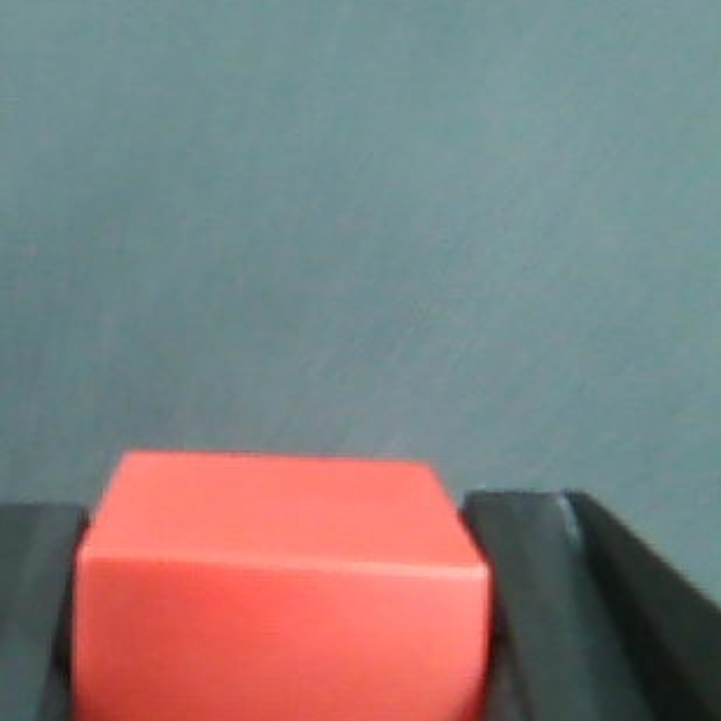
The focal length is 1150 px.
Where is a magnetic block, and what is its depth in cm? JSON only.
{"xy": [285, 610], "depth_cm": 9.8}
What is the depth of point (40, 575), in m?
0.101
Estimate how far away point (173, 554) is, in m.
0.098
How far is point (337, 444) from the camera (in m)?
0.339
